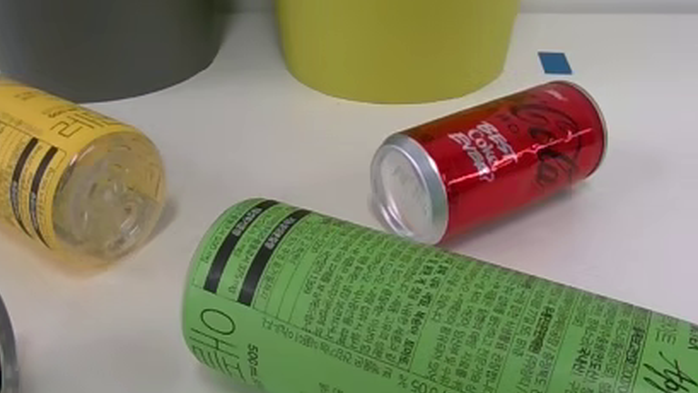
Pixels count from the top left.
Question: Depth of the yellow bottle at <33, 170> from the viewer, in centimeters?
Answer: 26.8 cm.

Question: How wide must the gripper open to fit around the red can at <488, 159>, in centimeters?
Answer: 5.1 cm.

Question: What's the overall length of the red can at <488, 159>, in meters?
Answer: 0.116 m.

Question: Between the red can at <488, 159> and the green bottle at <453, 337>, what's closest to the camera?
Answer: The green bottle.

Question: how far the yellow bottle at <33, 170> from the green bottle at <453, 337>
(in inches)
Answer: 7.2 in.

